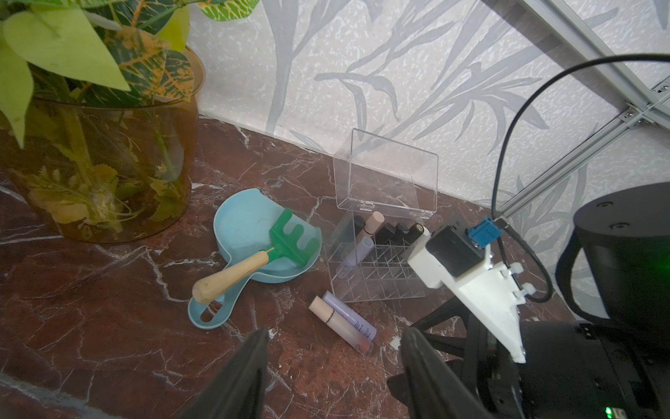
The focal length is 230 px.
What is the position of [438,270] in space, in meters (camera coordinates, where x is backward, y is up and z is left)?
(-0.169, -0.042, -0.076)

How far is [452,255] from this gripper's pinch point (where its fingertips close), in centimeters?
10.9

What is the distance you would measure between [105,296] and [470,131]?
0.732m

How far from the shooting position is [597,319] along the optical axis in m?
0.155

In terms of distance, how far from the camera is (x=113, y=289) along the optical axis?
0.764ft

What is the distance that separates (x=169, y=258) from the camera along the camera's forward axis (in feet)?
0.890

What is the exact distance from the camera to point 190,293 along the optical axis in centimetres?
25.8

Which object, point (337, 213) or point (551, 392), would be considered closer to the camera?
point (551, 392)

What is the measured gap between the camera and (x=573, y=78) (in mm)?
530

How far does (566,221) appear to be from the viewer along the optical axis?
68.2 cm

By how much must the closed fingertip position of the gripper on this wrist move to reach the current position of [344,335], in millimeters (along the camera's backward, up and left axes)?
(-195, -96, -14)

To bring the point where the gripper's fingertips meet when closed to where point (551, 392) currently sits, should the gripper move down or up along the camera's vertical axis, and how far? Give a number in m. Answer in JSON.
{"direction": "down", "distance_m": 0.056}

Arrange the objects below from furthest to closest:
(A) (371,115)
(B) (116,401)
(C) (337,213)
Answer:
(A) (371,115), (C) (337,213), (B) (116,401)

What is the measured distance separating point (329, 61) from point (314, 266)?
1.177 ft

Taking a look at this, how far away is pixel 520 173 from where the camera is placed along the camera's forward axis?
724 millimetres

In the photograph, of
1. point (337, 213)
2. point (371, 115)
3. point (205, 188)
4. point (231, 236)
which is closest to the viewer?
point (231, 236)

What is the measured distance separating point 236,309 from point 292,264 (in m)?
0.087

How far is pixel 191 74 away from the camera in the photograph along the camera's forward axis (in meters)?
0.174

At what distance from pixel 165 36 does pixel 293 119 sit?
324mm

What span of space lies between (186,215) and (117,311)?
121mm

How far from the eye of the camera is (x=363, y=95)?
50.2 centimetres

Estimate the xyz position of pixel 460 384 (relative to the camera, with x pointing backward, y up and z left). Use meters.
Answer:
(-0.066, -0.046, -0.036)

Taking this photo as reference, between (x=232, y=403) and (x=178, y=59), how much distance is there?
21.0 centimetres

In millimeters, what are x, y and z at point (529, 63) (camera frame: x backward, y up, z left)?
(-497, 289, -416)

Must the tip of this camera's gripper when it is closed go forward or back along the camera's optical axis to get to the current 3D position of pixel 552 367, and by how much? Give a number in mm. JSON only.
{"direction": "forward", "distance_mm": 53}

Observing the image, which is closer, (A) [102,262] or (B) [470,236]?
(B) [470,236]

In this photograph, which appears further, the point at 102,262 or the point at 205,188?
the point at 205,188
